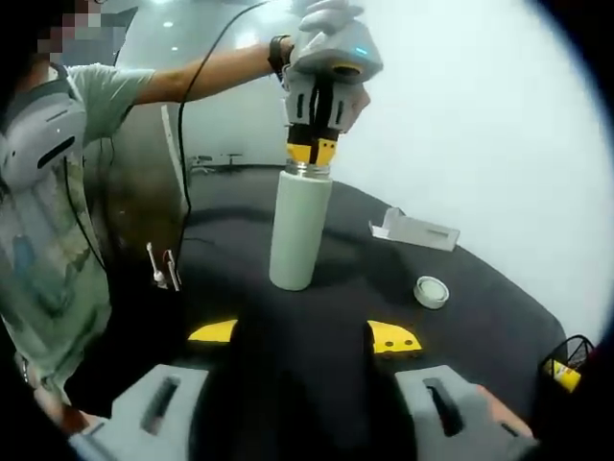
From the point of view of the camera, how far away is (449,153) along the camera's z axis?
0.491 metres

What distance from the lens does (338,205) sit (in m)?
0.638

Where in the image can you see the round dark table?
(480, 317)

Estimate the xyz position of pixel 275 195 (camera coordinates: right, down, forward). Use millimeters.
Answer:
(-95, -110, 645)

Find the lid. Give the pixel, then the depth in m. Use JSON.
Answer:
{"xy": [432, 291], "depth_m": 0.265}

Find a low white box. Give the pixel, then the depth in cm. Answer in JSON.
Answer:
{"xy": [414, 230], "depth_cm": 43.3}

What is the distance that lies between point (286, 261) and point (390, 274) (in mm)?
196

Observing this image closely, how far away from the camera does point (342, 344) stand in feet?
0.639

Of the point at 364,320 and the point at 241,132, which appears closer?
the point at 364,320

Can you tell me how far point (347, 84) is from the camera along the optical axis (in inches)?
6.91

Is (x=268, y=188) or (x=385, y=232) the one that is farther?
(x=268, y=188)

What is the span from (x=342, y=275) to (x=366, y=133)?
720mm

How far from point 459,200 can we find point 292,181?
1.861ft

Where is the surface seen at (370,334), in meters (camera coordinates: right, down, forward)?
(0.036, 0.057, 0.096)

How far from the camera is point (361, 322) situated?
227 millimetres

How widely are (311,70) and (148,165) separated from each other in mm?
990

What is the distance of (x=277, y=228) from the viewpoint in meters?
0.240

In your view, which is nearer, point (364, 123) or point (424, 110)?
point (424, 110)

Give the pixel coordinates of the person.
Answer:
(58, 192)

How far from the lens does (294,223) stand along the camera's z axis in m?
0.226

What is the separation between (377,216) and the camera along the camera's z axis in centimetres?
59.6
